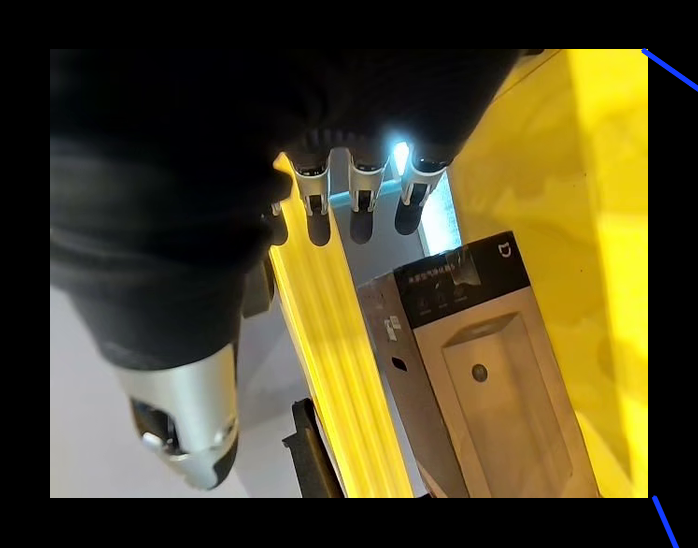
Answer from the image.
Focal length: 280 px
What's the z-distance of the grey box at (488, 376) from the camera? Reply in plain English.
50.1cm.
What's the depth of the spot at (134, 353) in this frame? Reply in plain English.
Roughly 6.7cm from the viewpoint.
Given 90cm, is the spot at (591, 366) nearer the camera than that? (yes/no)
yes
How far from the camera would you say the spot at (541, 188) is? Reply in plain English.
About 41.5cm.
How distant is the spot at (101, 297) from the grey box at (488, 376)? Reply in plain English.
Somewhere around 56.6cm.
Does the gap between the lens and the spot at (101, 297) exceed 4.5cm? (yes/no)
yes
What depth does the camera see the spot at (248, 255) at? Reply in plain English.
It's roughly 6.5cm from the lens.
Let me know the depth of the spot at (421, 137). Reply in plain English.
Somewhere near 7.5cm.
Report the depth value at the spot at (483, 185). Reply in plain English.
50.3cm or so.
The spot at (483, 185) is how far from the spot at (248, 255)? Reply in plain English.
Straight line: 54.5cm.
